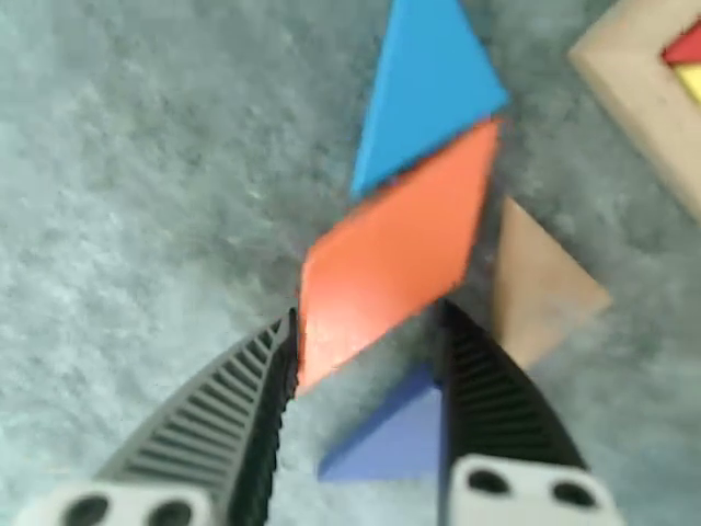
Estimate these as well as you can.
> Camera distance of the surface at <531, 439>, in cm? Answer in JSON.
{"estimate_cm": 8.4}
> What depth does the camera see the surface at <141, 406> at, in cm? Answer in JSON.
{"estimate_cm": 13.6}
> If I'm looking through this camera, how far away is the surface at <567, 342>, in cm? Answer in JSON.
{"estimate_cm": 12.6}
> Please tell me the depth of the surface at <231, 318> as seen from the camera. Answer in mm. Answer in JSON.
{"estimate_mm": 125}
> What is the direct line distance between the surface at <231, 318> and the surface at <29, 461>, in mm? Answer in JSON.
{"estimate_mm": 81}
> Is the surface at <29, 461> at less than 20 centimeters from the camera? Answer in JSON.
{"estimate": true}
